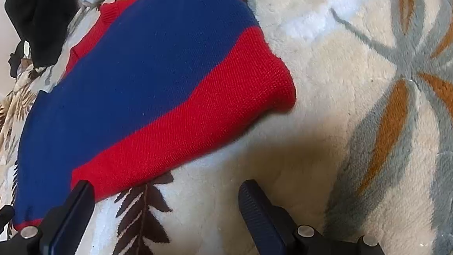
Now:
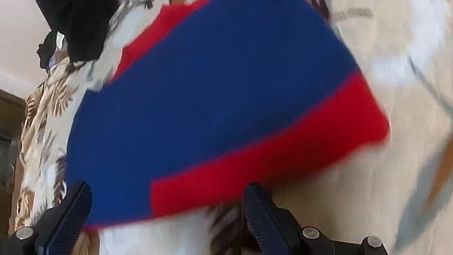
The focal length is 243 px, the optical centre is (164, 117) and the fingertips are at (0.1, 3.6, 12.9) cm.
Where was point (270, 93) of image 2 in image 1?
[172, 67]
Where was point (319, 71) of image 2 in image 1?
[215, 35]
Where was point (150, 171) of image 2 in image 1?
[77, 160]
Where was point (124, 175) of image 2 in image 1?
[56, 166]
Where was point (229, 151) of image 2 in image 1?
[136, 131]
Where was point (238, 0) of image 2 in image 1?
out of view
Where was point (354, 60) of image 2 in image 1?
[256, 20]
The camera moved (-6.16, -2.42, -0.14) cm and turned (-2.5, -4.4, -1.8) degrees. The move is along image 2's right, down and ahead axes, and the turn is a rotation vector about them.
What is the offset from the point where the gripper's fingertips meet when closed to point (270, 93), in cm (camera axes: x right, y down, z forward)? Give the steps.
Same point in image 1: (172, 67)
Lens distortion: too large to triangulate
Estimated depth ≈ 16.9 cm
Right of the camera ≈ 8.0 cm
Down from the camera ≈ -1.8 cm
From the fingertips = (right, down, depth) - fingertips = (8.0, -1.8, 16.9) - (0.1, 3.6, 12.9) = (7.9, -5.4, 4.0) cm
Between the fingers? no
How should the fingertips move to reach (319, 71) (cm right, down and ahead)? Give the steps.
Same point in image 1: (215, 35)
Lens distortion: too large to triangulate
Estimated depth ≈ 13.9 cm
Right of the camera ≈ 10.5 cm
Down from the camera ≈ -3.1 cm
From the fingertips = (right, down, depth) - fingertips = (10.5, -3.1, 13.9) - (0.1, 3.6, 12.9) = (10.4, -6.7, 1.0) cm
Between the fingers? no
